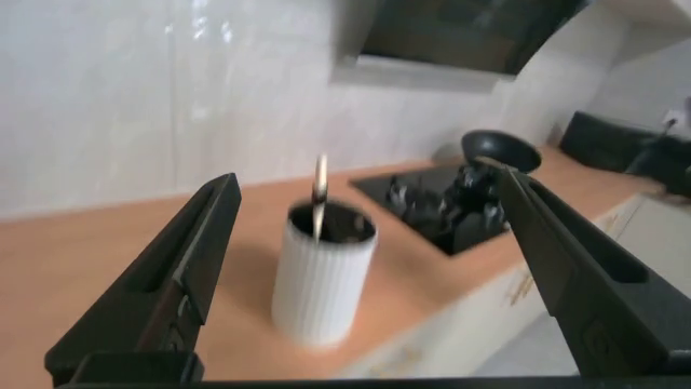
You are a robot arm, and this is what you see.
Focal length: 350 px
<question>2 in: is the holder wider than that? Return JSON.</question>
<answer>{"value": true}</answer>
<question>Check the length of the holder. (Unit: inches) Return JSON.</question>
<answer>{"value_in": 9.0}</answer>
<question>In this picture, how far from the camera is the holder (inches)? Return JSON.</question>
<answer>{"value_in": 19.5}</answer>
